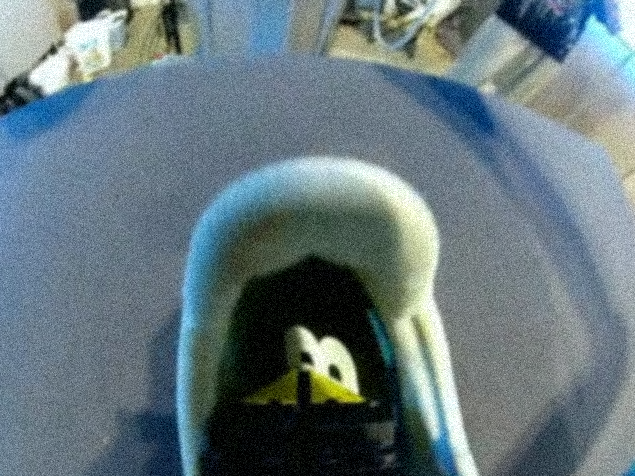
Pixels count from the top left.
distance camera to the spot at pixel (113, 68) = 1275 mm
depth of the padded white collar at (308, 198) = 41 mm
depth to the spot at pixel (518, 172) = 247 mm
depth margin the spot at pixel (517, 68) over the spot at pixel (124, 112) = 723 mm
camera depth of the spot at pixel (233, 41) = 480 mm
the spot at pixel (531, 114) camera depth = 325 mm
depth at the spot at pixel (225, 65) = 226 mm
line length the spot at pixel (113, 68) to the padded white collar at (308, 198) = 2088 mm
